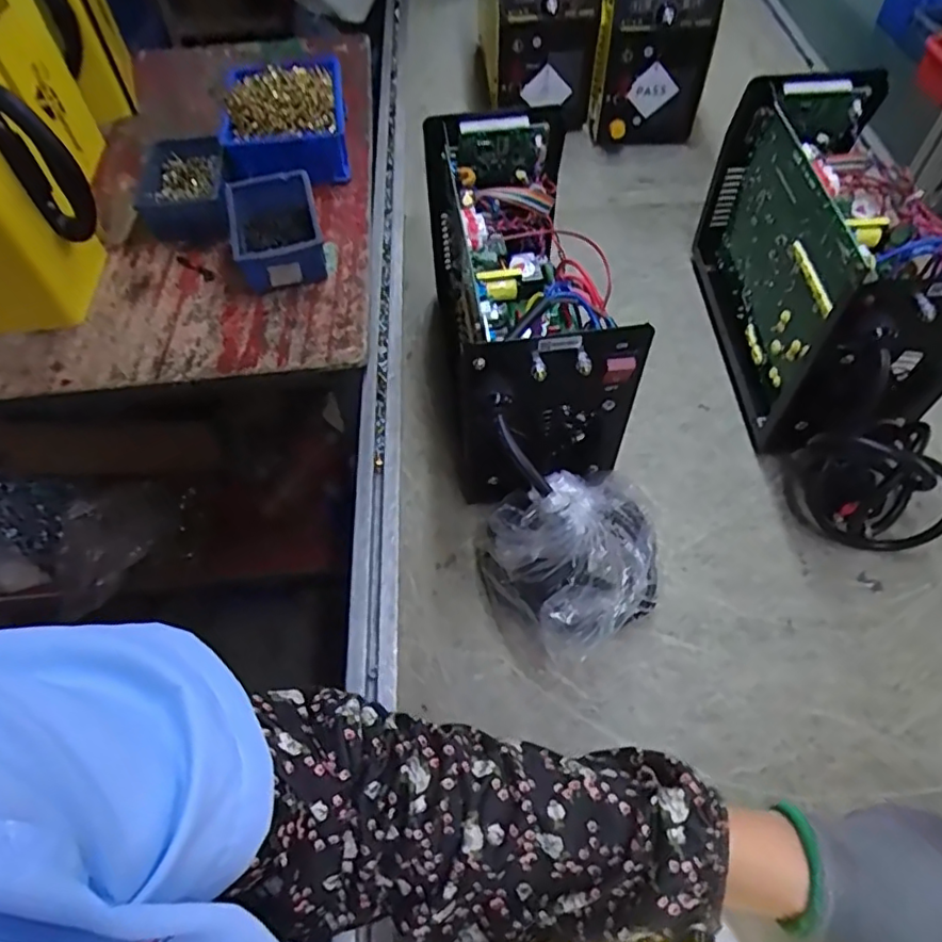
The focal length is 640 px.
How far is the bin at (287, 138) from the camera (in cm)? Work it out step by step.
Endpoints: (219, 133), (345, 133)
Actual span ≈ 16.7 cm
Apparent span = 345 − 219 = 126 px
Depth = focal length × actual span ÷ apparent span = 640 × 16.7 ÷ 126 = 84.8 cm
